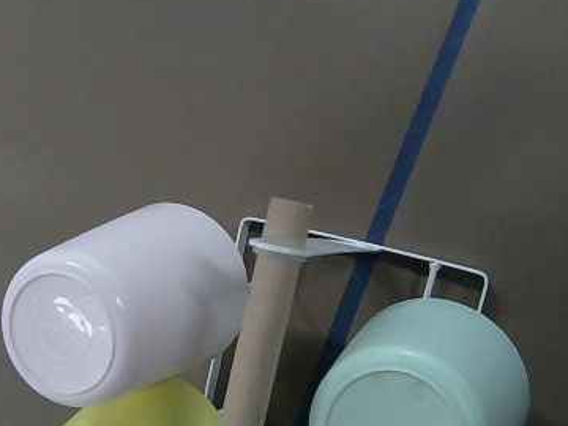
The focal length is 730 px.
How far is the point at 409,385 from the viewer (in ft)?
0.741

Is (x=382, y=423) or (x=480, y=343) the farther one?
(x=480, y=343)

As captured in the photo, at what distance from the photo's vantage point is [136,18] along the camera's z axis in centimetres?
42.7

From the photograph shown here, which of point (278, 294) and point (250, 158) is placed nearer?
point (278, 294)

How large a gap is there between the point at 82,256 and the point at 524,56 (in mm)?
245

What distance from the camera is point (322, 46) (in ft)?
1.318

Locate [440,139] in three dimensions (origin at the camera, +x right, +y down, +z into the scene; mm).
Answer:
(81, -38, 385)

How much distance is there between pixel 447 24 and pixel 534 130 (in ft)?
0.231

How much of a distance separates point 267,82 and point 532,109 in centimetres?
13.9

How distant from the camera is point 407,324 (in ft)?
0.833

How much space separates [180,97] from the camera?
419mm

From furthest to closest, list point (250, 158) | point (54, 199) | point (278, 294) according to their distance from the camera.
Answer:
point (54, 199), point (250, 158), point (278, 294)

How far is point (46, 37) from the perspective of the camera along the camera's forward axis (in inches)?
17.34

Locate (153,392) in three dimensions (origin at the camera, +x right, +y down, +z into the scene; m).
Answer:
(-0.054, 0.074, 0.297)

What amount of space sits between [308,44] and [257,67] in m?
0.030

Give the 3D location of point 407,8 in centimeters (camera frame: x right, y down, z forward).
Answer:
(6.5, -10.6, 39.2)

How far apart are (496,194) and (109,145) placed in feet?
0.715

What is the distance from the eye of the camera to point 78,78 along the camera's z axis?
1.426 ft

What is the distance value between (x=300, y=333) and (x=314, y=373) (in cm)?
2.3

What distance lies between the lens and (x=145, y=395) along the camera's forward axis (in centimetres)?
29.5

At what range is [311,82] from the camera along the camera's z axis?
1.319 feet

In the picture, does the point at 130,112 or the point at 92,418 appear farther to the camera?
the point at 130,112

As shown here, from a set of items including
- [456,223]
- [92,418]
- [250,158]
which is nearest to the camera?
[92,418]
